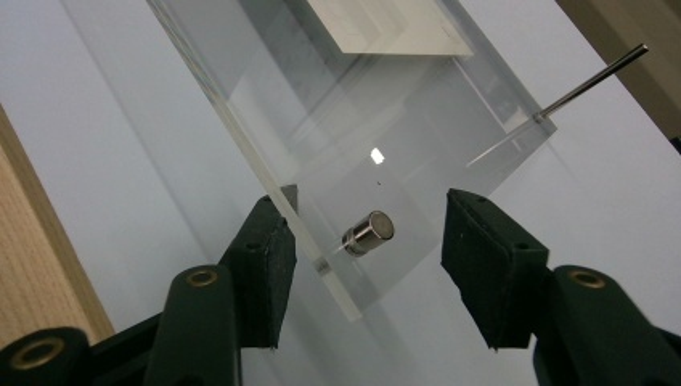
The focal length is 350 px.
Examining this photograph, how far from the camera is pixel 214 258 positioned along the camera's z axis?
13.3cm

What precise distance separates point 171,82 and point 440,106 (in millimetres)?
145

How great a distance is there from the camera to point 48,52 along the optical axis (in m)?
0.134

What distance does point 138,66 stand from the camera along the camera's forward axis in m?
0.149

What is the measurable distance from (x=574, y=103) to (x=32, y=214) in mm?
363

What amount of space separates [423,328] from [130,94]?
158mm

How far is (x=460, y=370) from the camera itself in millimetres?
151

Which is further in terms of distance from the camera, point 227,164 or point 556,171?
point 556,171

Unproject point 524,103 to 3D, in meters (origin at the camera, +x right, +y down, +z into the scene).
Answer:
(0.133, -0.064, 0.250)

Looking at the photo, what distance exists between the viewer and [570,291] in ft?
0.204

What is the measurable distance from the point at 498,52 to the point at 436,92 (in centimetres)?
9.7

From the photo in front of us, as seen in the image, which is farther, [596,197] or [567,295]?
[596,197]

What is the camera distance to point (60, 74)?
0.437 feet

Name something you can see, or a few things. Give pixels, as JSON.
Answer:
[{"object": "short silver cylinder", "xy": [368, 232]}]

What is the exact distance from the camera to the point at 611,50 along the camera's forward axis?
1.168 m

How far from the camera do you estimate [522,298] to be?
0.232ft

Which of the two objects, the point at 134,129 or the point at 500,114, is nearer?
the point at 134,129

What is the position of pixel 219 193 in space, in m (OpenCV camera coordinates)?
(-0.050, 0.001, 0.145)
